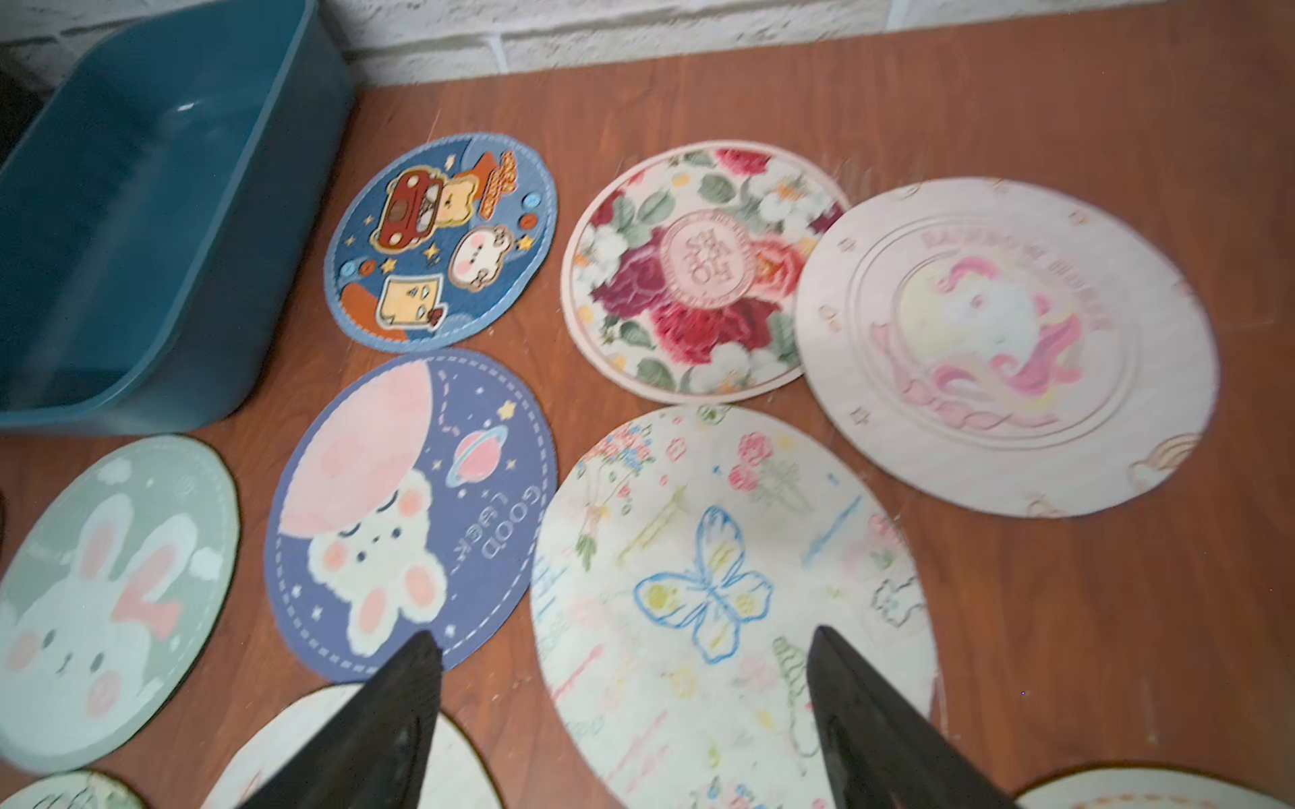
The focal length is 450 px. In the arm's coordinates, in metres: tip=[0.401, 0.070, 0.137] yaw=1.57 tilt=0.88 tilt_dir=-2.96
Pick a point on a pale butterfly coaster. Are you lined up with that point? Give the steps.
Pale butterfly coaster: at (722, 582)
Spot straight below the gripper: (686, 628)
Offset right in the picture ≈ 0.017 m
Offset up in the picture ≈ 0.019 m
Picture right, in the arm's axes = (cos(yaw), sin(yaw)) = (cos(1.57), sin(1.57)) = (0.001, 1.000)
Picture up, in the arm's axes = (-sin(yaw), cos(yaw)) = (-1.000, 0.001)
Move = offset right × picture right + offset up × picture up = 0.017 × (0.001, 1.000) + 0.019 × (-1.000, 0.001) = (-0.019, 0.017) m
New position = tip + move = (0.401, 0.070) + (-0.019, 0.017) = (0.382, 0.087) m
Distance to move = √((-0.019)² + 0.017²) = 0.025 m
Lined up (within 0.02 m)? 0.025 ≥ 0.02, so no
